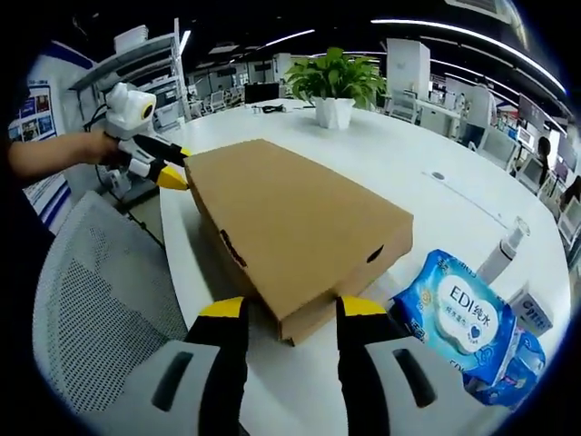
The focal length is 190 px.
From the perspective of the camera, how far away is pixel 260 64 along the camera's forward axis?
17.305 ft

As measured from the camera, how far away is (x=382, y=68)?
4.04 metres

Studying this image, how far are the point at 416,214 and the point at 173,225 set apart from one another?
0.45m

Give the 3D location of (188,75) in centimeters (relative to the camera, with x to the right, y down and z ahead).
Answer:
(-356.8, -482.2, 460.9)

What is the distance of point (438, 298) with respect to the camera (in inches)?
5.64

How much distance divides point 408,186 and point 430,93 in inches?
234.74

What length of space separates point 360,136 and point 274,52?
721.5 cm

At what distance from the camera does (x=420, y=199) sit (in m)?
0.32

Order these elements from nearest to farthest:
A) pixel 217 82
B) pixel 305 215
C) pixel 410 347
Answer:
pixel 410 347 → pixel 305 215 → pixel 217 82

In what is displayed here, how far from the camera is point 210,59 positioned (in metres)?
4.54

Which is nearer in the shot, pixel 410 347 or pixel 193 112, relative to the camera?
pixel 410 347

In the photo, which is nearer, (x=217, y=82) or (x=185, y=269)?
(x=185, y=269)

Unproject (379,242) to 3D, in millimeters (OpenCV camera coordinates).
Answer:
(62, 19, 122)

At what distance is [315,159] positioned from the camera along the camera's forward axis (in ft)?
1.55

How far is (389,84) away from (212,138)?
568.4 cm

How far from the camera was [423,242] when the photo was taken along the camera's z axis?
24.2cm

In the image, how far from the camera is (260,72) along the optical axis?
17.920 feet

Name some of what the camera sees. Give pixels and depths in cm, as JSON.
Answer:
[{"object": "white table", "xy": [399, 173], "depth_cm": 40.2}]
